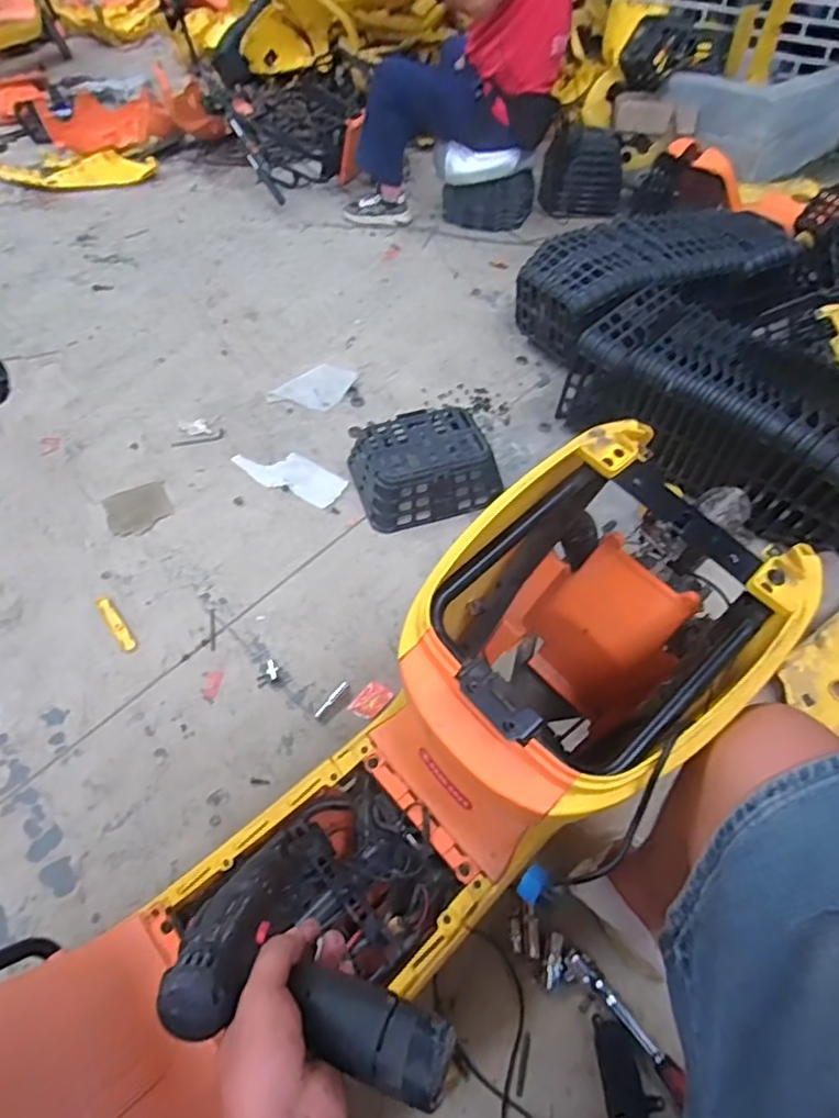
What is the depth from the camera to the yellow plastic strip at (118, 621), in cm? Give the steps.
Edge pixels: (99, 597), (133, 652)
Actual span across the line of sight ≈ 12.2 cm
Span in pixels = √((133 - 99)² + (652 - 597)²) = 65 px
Focal length ≈ 620 px
Distance from the camera = focal length · actual span / span in pixels = 620 · 12.2 / 65 = 116.4 cm
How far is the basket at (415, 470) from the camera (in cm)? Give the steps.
Edge pixels: (354, 487), (491, 448)
Actual span across the line of sight ≈ 31.3 cm
Span in pixels = √((491 - 354)² + (487 - 448)²) = 142 px
Distance from the camera = focal length · actual span / span in pixels = 620 · 31.3 / 142 = 136.7 cm
